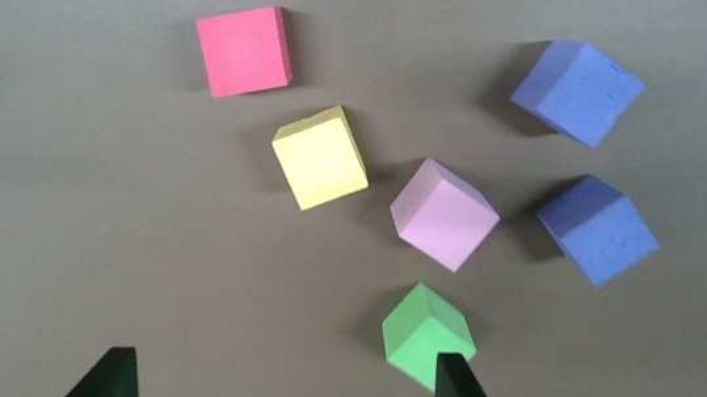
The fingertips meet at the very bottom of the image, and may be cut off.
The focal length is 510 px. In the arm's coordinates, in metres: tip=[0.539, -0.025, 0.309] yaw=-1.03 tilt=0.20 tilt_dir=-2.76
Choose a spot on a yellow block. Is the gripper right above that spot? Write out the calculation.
Yellow block: pixel (316, 151)
Going straight down, the gripper lands at: (315, 173)
Gap right in the picture ≈ 0.001 m
Gap up in the picture ≈ 0.019 m
Picture right, in the arm's axes = (cos(yaw), sin(yaw)) = (cos(-1.03), sin(-1.03)) = (0.515, -0.857)
Picture up, in the arm's axes = (-sin(yaw), cos(yaw)) = (0.857, 0.515)
Move = gap right × picture right + gap up × picture up = 0.001 × (0.515, -0.857) + 0.019 × (0.857, 0.515) = (0.017, 0.009) m
New position = tip + move = (0.539, -0.025) + (0.017, 0.009) = (0.556, -0.016) m
Length of the move = √(0.017² + 0.009²) = 0.019 m
Lined up (within 0.02 m)? 0.019 < 0.02, so yes
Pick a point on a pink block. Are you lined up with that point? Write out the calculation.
Pink block: pixel (243, 43)
Going straight down, the gripper lands at: (315, 173)
Gap right in the picture ≈ -0.052 m
Gap up in the picture ≈ 0.104 m
Picture right, in the arm's axes = (cos(yaw), sin(yaw)) = (cos(-1.03), sin(-1.03)) = (0.515, -0.857)
Picture up, in the arm's axes = (-sin(yaw), cos(yaw)) = (0.857, 0.515)
Move = gap right × picture right + gap up × picture up = -0.052 × (0.515, -0.857) + 0.104 × (0.857, 0.515) = (0.062, 0.098) m
New position = tip + move = (0.539, -0.025) + (0.062, 0.098) = (0.601, 0.073) m
Length of the move = √(0.062² + 0.098²) = 0.116 m
Lined up (within 0.02 m)? 0.116 ≥ 0.02, so no
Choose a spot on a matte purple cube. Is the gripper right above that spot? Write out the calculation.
Matte purple cube: pixel (575, 88)
Going straight down, the gripper lands at: (315, 173)
Gap right in the picture ≈ 0.200 m
Gap up in the picture ≈ 0.067 m
Picture right, in the arm's axes = (cos(yaw), sin(yaw)) = (cos(-1.03), sin(-1.03)) = (0.515, -0.857)
Picture up, in the arm's axes = (-sin(yaw), cos(yaw)) = (0.857, 0.515)
Move = gap right × picture right + gap up × picture up = 0.200 × (0.515, -0.857) + 0.067 × (0.857, 0.515) = (0.160, -0.137) m
New position = tip + move = (0.539, -0.025) + (0.160, -0.137) = (0.699, -0.162) m
Length of the move = √(0.160² + (-0.137)²) = 0.211 m
Lined up (within 0.02 m)? 0.211 ≥ 0.02, so no
